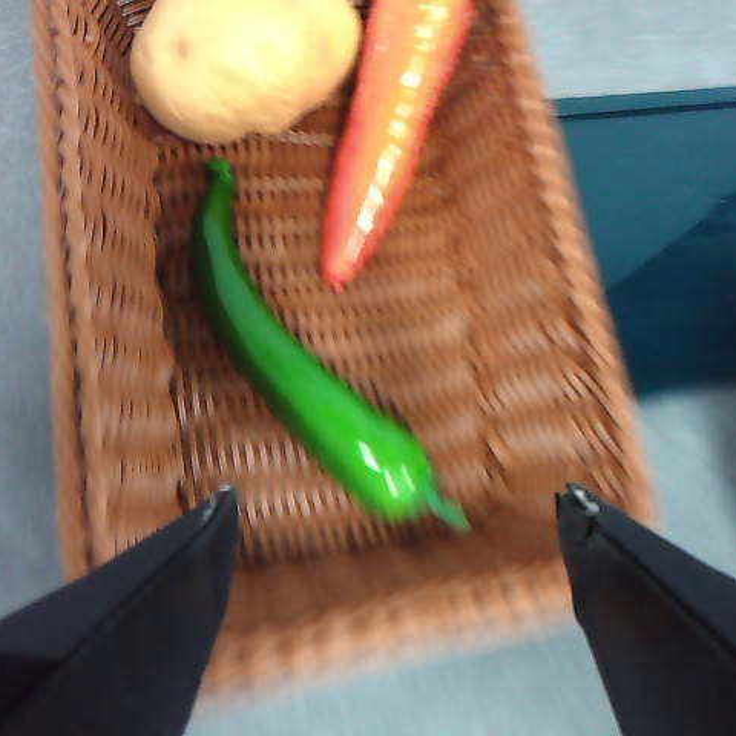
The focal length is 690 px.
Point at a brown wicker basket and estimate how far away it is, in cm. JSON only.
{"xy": [558, 328], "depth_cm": 27.8}
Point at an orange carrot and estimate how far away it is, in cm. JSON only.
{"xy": [390, 129], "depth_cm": 28.7}
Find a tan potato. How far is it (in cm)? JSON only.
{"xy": [244, 63], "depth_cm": 26.7}
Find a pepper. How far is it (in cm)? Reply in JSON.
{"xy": [301, 385], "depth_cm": 25.9}
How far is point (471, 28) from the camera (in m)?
0.315
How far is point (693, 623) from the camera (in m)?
0.084
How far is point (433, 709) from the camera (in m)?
0.274
